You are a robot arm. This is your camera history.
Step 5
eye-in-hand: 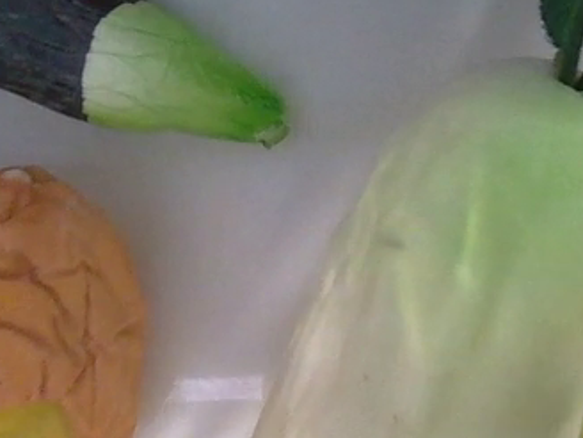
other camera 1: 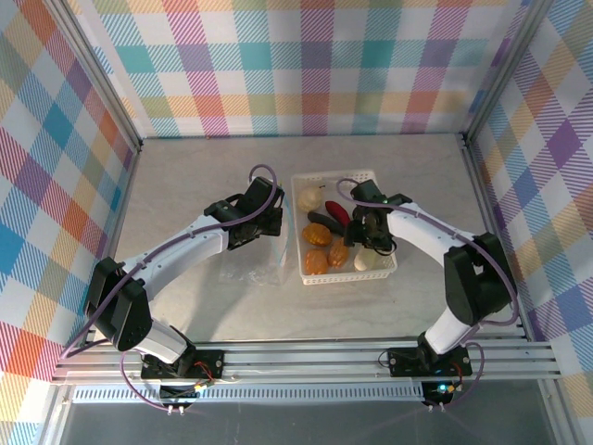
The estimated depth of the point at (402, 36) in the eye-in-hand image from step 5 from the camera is 12.4 centimeters.
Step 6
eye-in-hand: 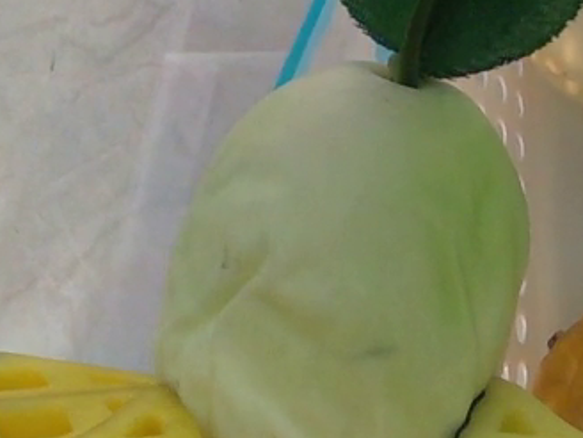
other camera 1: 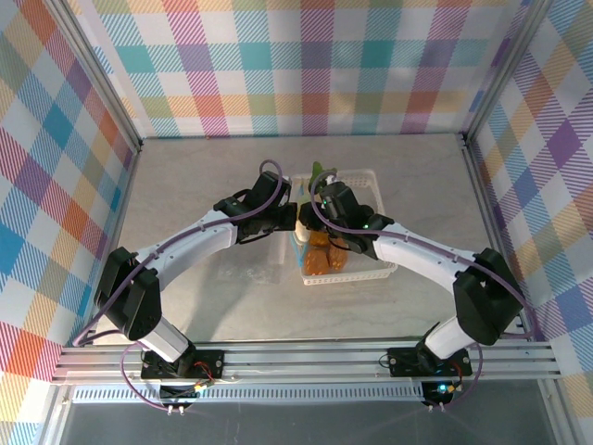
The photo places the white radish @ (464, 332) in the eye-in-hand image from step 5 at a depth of 8.8 centimeters.
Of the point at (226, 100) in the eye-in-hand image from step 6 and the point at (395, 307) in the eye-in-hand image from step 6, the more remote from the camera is the point at (226, 100) in the eye-in-hand image from step 6.
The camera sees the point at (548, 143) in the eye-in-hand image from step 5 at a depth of 8.6 centimeters.
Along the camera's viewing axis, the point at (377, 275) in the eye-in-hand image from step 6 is 7.3 centimeters out.
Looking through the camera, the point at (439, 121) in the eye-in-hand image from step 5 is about 9.2 centimeters away.
